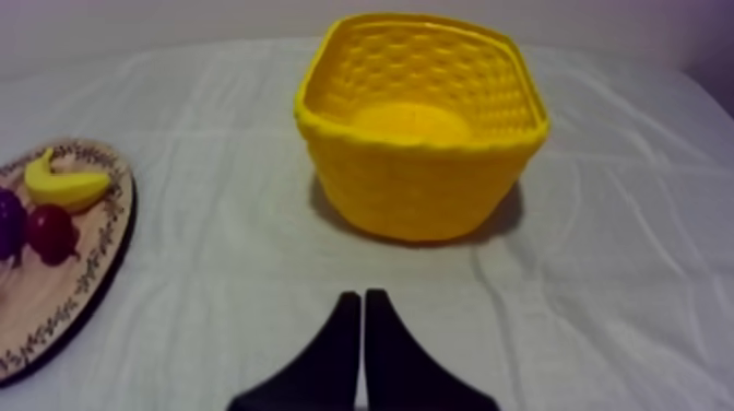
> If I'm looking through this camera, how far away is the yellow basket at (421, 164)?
Relative to the camera, the yellow basket at (421, 164) sits at a depth of 0.262m.
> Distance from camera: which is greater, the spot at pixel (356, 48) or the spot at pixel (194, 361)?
Out of the spot at pixel (356, 48) and the spot at pixel (194, 361), the one further from the camera is the spot at pixel (356, 48).
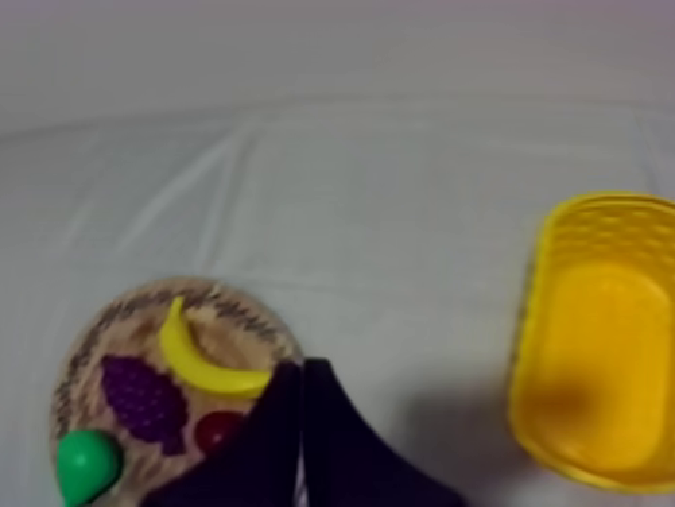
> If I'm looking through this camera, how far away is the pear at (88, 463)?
Relative to the camera, the pear at (88, 463) sits at a depth of 0.435m.
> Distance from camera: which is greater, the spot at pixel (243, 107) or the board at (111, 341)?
Out of the spot at pixel (243, 107) and the board at (111, 341), the one further from the camera is the spot at pixel (243, 107).
